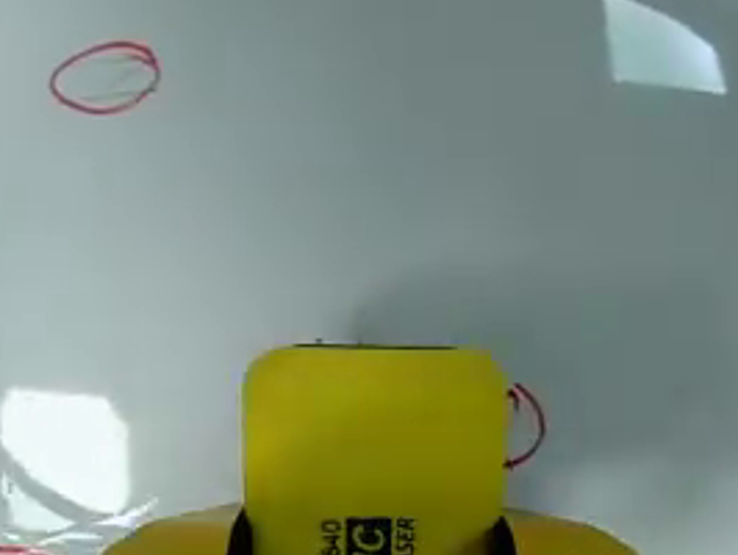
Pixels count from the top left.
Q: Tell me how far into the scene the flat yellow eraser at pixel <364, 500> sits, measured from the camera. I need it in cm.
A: Roughly 9.3cm.
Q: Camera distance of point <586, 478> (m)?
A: It's about 0.155m away.
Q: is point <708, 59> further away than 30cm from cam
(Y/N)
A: N.
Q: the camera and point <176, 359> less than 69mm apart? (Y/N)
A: N.
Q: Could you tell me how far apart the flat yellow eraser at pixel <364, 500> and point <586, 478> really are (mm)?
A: Estimated: 91mm.
